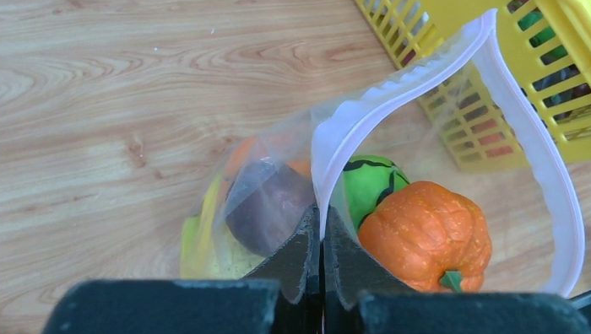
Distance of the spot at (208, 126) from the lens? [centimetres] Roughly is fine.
About 40 cm.
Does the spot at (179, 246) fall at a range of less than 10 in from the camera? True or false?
false
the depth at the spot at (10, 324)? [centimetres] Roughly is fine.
It's about 33 cm away.
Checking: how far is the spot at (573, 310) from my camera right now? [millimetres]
Approximately 32 mm.
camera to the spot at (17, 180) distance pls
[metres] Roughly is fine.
Roughly 0.36 m from the viewpoint.
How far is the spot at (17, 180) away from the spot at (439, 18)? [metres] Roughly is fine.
I get 0.42 m.
